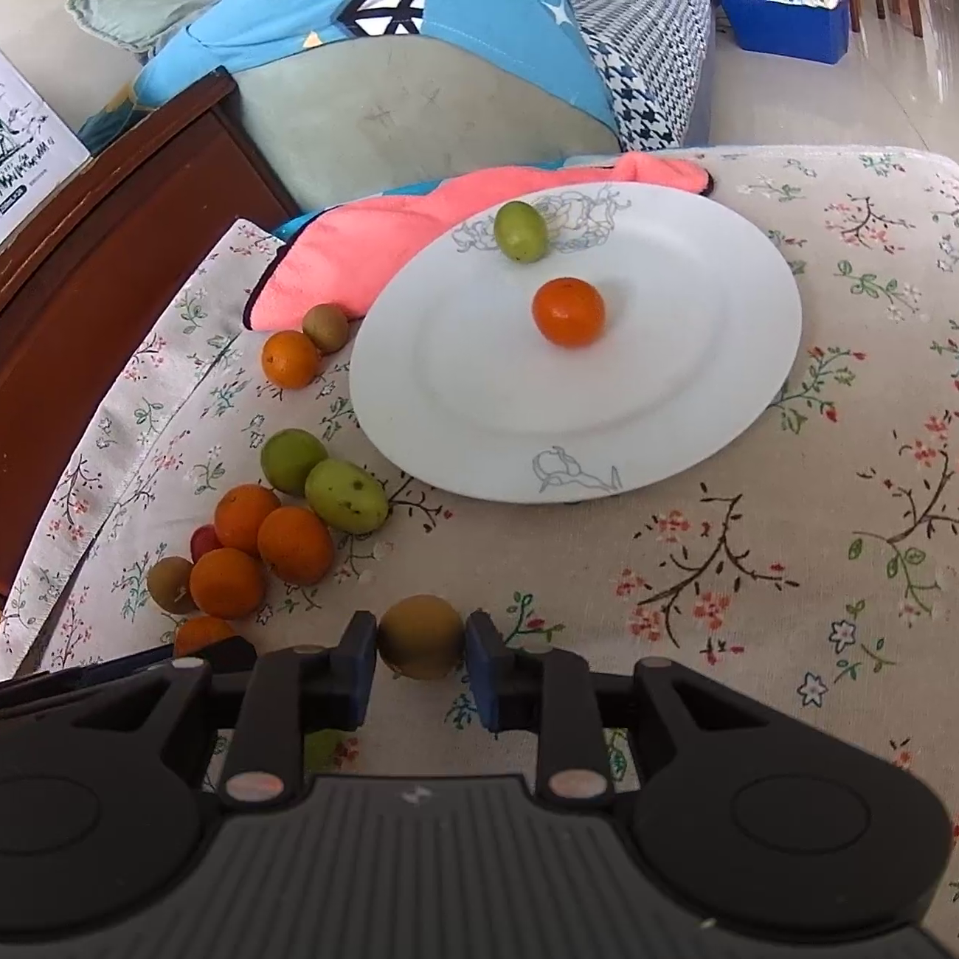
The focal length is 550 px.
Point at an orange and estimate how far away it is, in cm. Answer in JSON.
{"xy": [568, 307], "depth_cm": 20.2}
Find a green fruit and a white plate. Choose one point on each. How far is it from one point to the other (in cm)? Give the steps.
Green fruit: pixel (347, 497), depth ≈ 20.6 cm
White plate: pixel (465, 397), depth ≈ 22.9 cm
Offset across the image ≈ 6.3 cm
Depth offset = 22.9 - 20.6 = 2.3 cm
Distance = √(offset across the image² + depth offset²) = √(6.3² + 2.3²) = 6.7 cm
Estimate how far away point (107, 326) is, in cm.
36.3
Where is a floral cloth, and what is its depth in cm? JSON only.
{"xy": [830, 564], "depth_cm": 13.1}
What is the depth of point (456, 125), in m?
0.357
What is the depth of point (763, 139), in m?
0.756
